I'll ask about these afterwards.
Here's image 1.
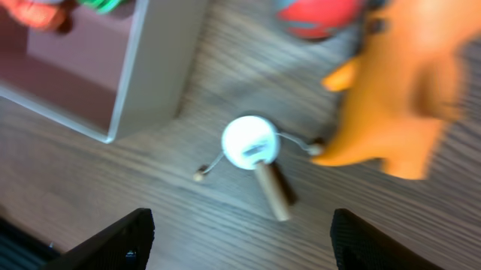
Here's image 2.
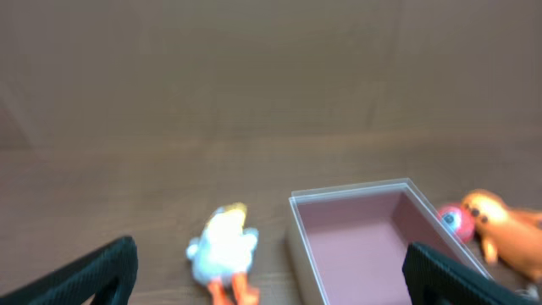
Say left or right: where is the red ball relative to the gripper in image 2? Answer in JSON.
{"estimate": "right"}
